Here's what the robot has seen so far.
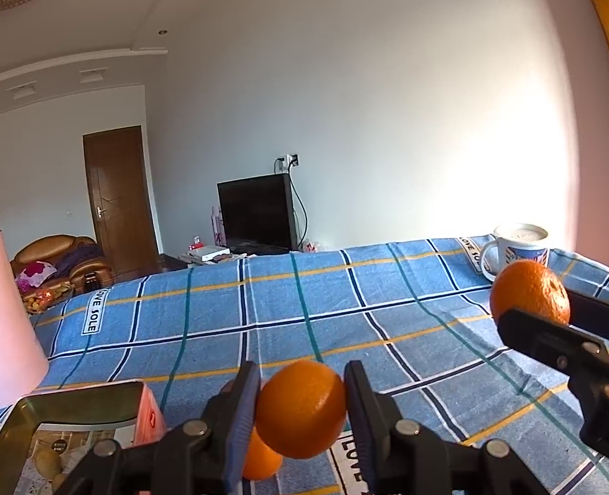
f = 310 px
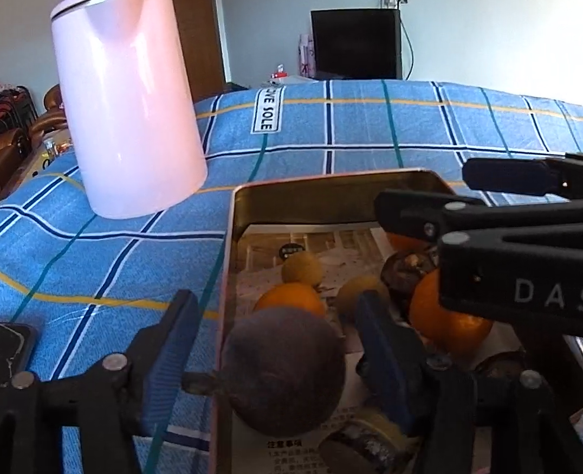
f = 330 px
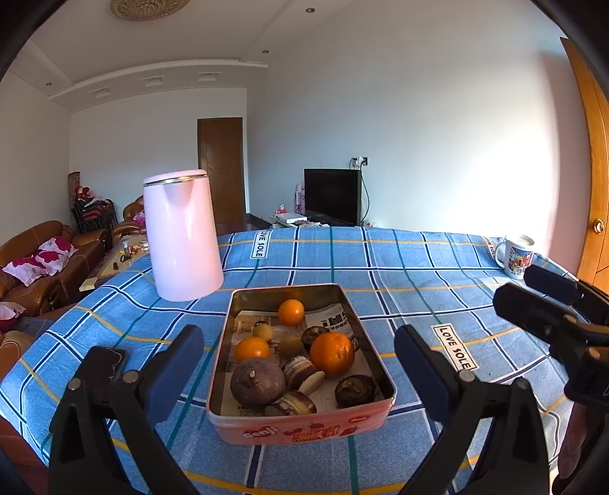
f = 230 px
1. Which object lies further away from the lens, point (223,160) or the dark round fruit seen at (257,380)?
point (223,160)
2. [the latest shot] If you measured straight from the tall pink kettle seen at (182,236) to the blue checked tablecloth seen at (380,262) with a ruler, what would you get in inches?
15.1 inches
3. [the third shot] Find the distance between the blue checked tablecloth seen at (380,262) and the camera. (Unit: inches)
18.5 inches
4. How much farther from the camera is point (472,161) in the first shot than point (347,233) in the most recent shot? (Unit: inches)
21.8 inches
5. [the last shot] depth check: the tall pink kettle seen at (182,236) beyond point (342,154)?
nope
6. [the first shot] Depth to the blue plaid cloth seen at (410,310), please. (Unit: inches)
14.9 inches
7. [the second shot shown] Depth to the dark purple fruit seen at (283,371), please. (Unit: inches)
4.1 inches
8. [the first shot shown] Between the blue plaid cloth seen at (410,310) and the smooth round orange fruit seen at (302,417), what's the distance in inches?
12.6 inches
